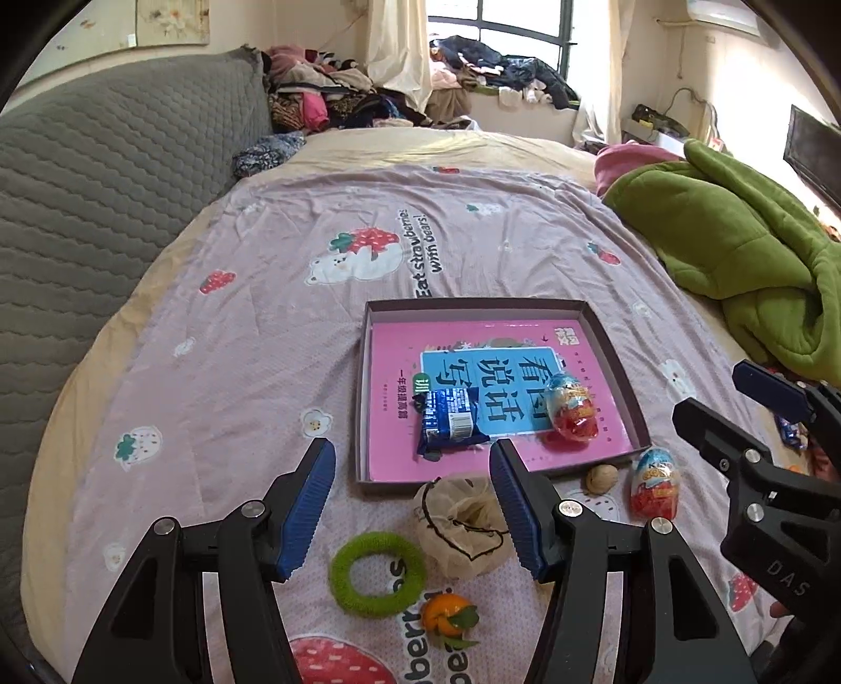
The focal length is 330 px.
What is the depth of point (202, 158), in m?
0.707
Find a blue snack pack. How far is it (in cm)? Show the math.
Position in the image: (451, 412)
Opposite edges: (440, 389), (454, 447)
Apparent span = √((454 − 440)² + (447 − 389)²) = 60 px
Real span ≈ 5.8 cm
Depth = focal length × real span / apparent span = 330 × 5.8 / 60 = 31.9 cm
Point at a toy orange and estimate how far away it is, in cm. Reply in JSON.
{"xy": [448, 616], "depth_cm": 18.4}
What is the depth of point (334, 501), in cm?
26.3
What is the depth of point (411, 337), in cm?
39.3
